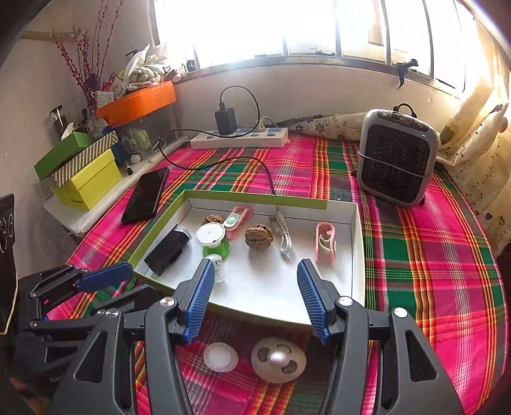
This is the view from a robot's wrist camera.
Determine the physical width of the walnut at (258, 237). In millimetres, please. Just the number.
30

From where this photo was taken, how far away is the walnut at (258, 237) (millimetres)? Just the number.
208

